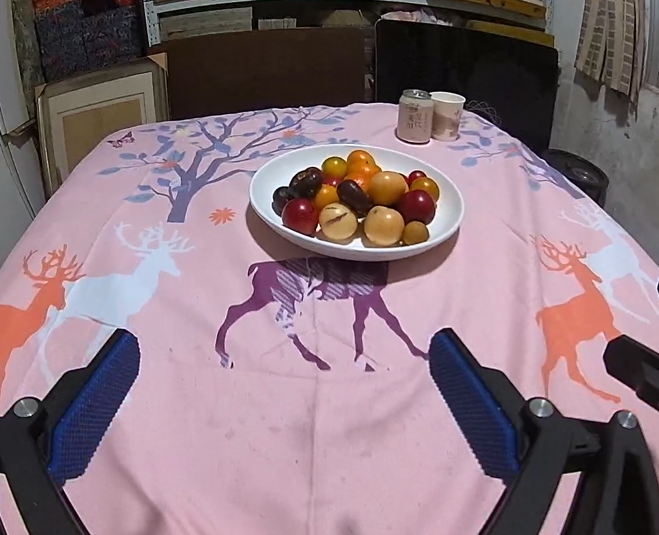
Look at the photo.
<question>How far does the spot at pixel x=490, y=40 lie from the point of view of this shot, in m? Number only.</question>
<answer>1.22</answer>
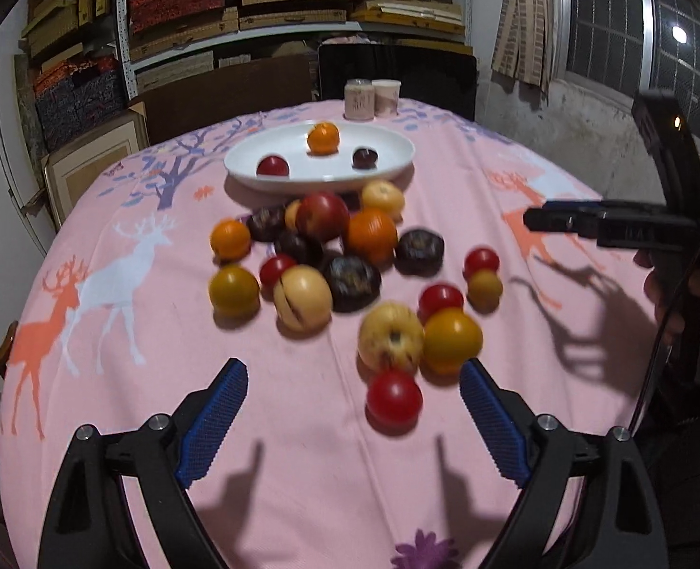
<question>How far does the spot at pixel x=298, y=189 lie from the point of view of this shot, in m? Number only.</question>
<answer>0.29</answer>
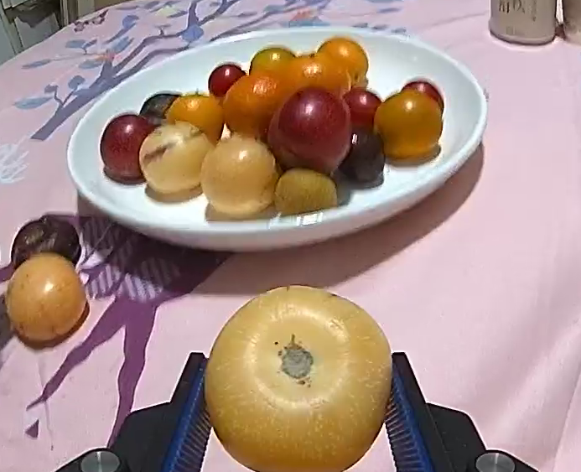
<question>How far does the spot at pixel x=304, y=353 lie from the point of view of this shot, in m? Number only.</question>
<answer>0.11</answer>
